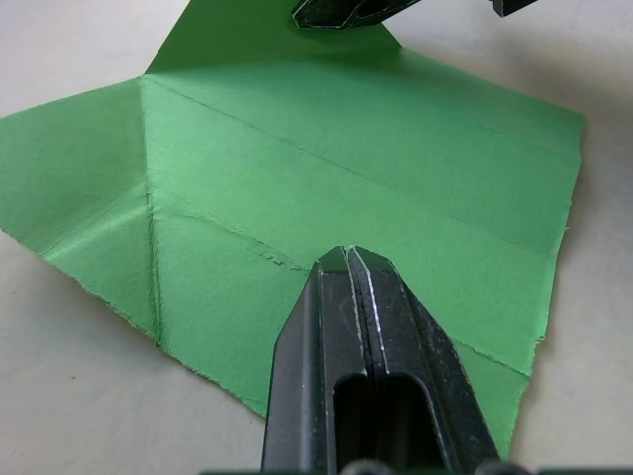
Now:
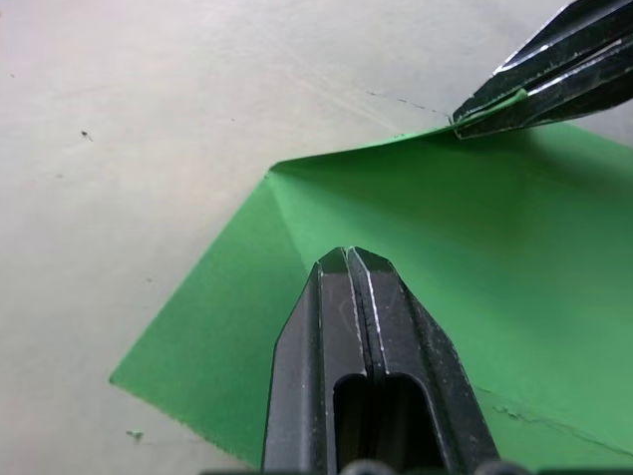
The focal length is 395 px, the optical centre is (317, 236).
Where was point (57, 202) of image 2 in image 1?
out of view
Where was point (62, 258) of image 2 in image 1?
out of view
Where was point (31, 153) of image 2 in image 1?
out of view
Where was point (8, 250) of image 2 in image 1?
out of view
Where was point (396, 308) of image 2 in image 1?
on the gripper
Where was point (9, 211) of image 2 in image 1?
out of view
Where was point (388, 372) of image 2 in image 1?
on the gripper
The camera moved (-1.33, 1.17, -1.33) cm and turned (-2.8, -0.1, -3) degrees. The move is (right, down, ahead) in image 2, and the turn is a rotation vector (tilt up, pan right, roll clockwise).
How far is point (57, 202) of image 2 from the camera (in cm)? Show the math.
Same point in image 1: out of view, so can't triangulate
Depth ~ 10.9 cm
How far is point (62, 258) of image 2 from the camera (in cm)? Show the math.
Same point in image 1: out of view, so can't triangulate
Depth ~ 10.1 cm
